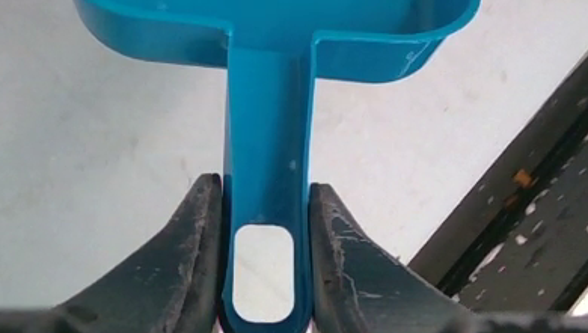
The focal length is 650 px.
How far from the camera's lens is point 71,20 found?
0.349 metres

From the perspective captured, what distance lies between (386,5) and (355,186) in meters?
0.161

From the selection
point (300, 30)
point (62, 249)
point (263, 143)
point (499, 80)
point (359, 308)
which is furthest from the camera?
point (499, 80)

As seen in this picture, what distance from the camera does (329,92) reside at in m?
0.351

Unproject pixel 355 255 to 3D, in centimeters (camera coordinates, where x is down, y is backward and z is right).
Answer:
(1.3, -9.8, 0.9)

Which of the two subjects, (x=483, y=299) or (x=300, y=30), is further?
(x=483, y=299)

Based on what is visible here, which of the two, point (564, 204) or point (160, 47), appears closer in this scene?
point (160, 47)

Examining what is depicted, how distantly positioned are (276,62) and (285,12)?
0.041 m

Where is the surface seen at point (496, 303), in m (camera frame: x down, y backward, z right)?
(0.069, -0.337, 0.103)

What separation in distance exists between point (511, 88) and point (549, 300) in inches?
4.47

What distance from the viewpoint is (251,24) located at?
182mm

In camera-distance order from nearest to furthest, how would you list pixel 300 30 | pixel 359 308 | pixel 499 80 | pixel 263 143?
1. pixel 359 308
2. pixel 263 143
3. pixel 300 30
4. pixel 499 80

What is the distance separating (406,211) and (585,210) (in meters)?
0.095

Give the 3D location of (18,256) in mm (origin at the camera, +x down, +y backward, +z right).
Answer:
(46, -329, -140)

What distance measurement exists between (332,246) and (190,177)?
0.805ft

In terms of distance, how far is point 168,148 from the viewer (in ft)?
1.120

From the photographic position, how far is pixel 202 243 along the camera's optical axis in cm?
10.4

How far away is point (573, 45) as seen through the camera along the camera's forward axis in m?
0.363

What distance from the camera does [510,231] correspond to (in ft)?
1.125

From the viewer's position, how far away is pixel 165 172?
1.114ft

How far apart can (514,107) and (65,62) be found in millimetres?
246

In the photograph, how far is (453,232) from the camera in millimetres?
346
